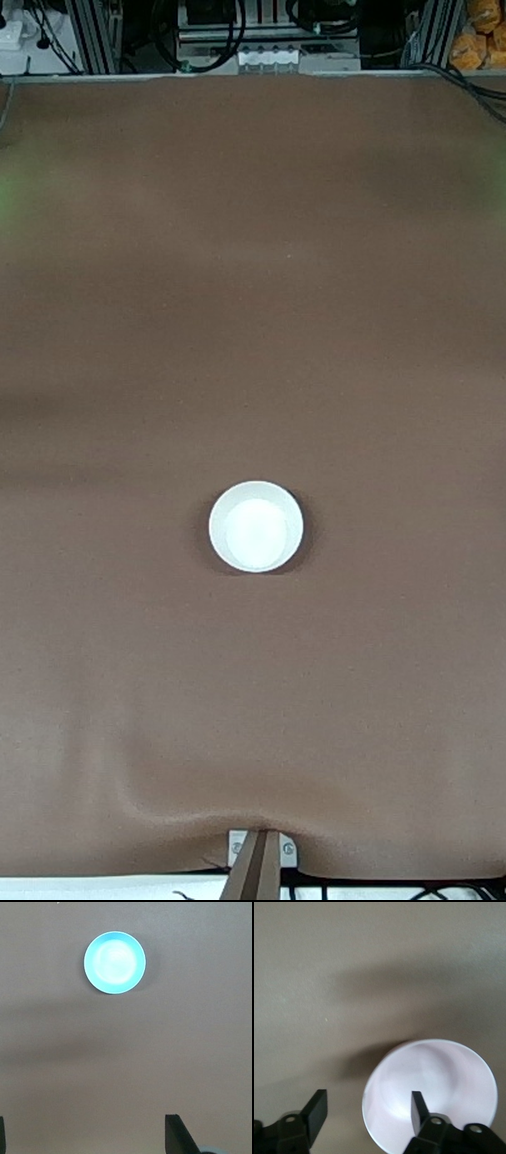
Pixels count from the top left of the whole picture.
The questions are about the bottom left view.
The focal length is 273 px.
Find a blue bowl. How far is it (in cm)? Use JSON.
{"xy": [114, 963], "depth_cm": 57.1}
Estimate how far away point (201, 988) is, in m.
0.581
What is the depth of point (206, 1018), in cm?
59.4
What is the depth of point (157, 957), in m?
0.571
